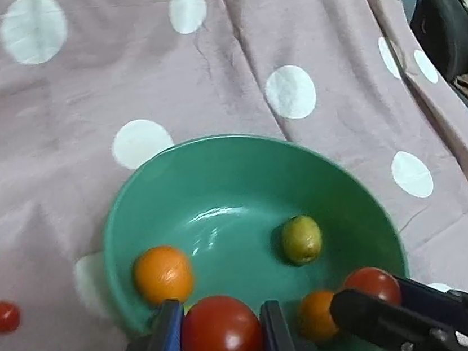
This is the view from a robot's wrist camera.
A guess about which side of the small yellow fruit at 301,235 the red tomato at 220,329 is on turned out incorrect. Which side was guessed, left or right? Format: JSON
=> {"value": "right"}
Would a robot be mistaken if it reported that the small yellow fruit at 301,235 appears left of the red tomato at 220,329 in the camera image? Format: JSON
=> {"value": "yes"}
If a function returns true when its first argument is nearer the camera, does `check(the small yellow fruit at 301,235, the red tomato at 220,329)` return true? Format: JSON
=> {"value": "no"}
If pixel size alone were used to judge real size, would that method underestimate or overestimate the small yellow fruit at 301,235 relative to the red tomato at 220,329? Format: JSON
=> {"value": "underestimate"}
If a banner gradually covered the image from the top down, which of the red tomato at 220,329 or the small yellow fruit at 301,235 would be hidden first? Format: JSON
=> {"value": "the small yellow fruit"}
